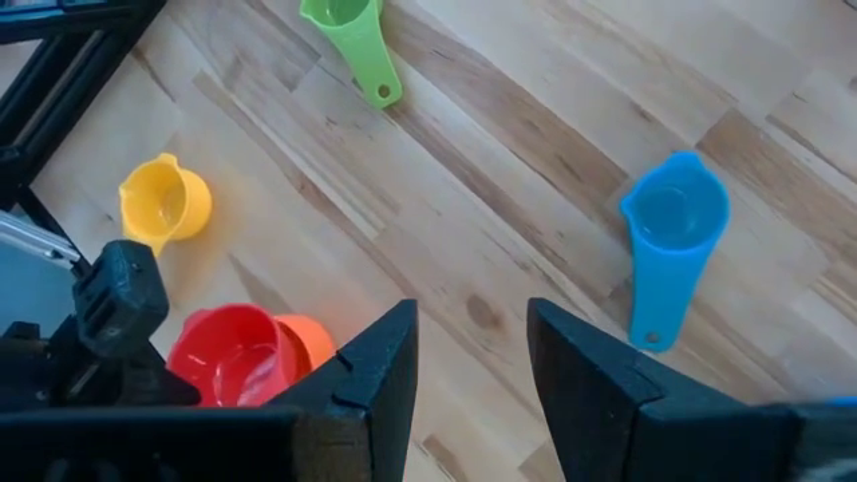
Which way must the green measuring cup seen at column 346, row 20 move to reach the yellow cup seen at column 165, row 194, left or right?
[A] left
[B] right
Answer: A
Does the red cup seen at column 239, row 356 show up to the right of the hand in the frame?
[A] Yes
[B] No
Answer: B
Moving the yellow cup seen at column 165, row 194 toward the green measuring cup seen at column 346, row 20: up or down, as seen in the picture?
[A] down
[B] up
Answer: B
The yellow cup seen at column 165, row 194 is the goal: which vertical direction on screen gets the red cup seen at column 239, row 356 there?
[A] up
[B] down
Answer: A
